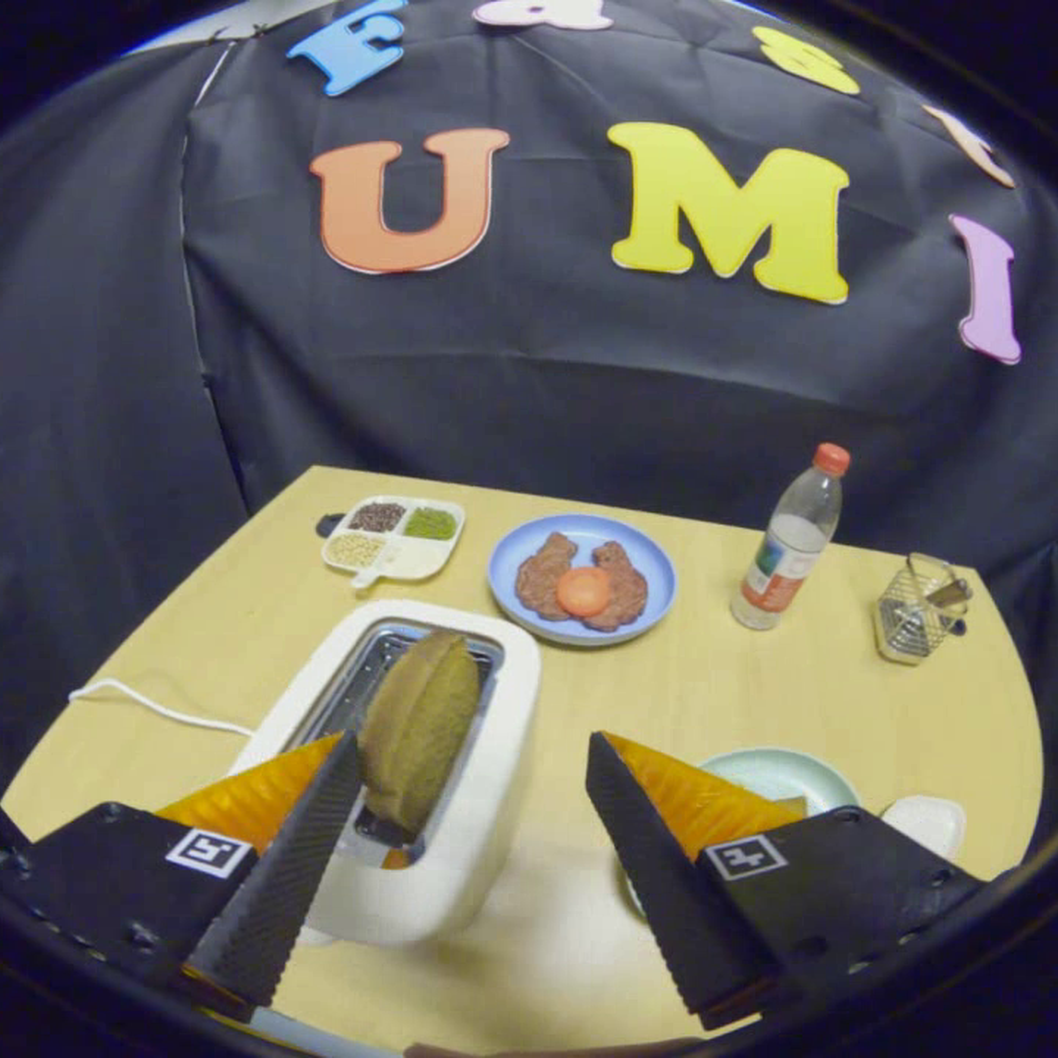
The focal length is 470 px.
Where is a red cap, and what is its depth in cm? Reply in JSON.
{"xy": [832, 462], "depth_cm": 32.2}
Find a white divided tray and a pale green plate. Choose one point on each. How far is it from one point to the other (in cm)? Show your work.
White divided tray: pixel (412, 559), depth ≈ 51.9 cm
Pale green plate: pixel (782, 767), depth ≈ 28.1 cm
Difference across the image ≈ 37.2 cm
Depth difference = 51.9 - 28.1 = 23.8 cm
Total distance = sqrt(difference across the image^2 + depth difference^2) = sqrt(37.2^2 + 23.8^2) = 44.2 cm
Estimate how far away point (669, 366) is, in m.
0.619
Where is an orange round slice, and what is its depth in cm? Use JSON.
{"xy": [585, 591], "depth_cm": 46.0}
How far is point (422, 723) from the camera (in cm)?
15.4
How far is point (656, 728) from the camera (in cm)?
35.0
